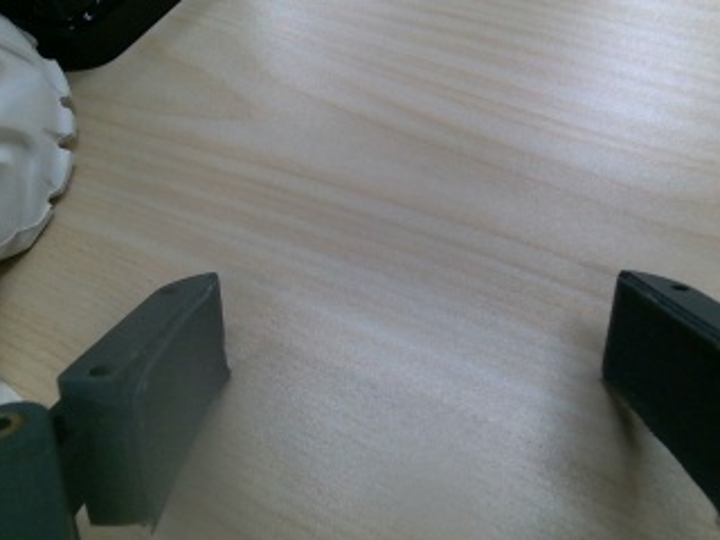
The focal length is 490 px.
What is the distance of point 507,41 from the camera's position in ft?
0.49

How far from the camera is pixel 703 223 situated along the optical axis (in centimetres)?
11.8

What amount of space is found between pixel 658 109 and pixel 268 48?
0.384 feet

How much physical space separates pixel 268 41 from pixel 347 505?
136 mm

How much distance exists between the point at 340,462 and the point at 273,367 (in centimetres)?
2.4

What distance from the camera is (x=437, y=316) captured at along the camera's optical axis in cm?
10.9

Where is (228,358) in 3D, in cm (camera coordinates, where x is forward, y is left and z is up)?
(10.8, 2.9, -2.0)

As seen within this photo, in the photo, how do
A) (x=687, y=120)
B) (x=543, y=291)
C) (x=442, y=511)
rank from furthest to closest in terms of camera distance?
(x=687, y=120)
(x=543, y=291)
(x=442, y=511)

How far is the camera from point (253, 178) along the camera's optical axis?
0.13m

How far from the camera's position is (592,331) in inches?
4.18

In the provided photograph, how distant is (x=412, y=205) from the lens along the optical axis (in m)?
0.12

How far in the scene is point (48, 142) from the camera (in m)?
0.12

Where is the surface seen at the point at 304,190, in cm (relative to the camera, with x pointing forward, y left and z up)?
(12.7, 1.4, 2.1)

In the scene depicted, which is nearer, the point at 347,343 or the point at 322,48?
the point at 347,343

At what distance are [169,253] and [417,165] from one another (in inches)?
2.62

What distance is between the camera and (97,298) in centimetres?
11.4

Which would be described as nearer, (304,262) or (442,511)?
(442,511)

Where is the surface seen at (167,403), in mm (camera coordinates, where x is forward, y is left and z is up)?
(70, 27, -19)

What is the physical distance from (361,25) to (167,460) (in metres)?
0.14

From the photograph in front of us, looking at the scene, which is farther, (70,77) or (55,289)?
(70,77)

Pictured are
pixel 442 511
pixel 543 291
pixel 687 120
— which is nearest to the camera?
pixel 442 511

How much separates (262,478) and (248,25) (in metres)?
0.14

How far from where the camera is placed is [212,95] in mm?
145
